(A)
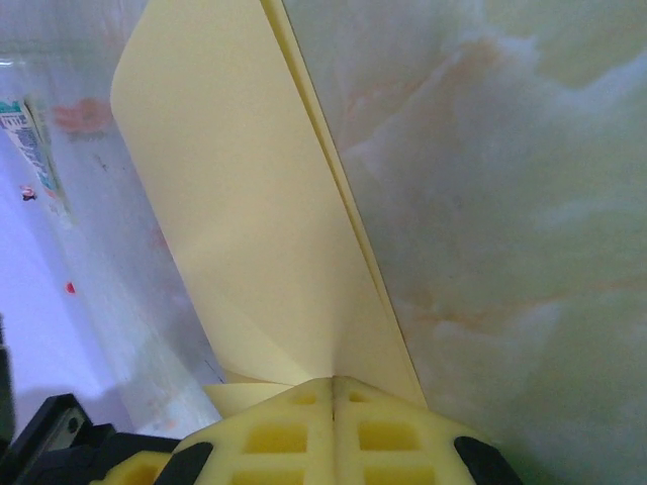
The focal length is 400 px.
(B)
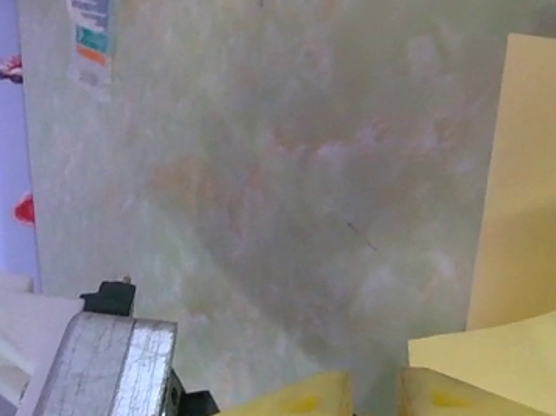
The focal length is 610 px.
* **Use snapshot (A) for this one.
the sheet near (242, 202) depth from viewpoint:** 3.8 in
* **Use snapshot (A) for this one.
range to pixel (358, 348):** 3.2 in
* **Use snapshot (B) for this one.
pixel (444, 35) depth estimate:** 7.1 in
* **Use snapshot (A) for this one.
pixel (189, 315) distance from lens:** 6.7 in
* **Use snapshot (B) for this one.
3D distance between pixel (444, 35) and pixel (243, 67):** 5.0 in
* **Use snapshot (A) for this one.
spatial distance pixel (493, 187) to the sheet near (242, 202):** 2.5 in
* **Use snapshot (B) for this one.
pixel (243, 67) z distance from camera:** 11.3 in
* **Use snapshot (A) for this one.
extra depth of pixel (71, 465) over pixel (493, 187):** 3.3 in
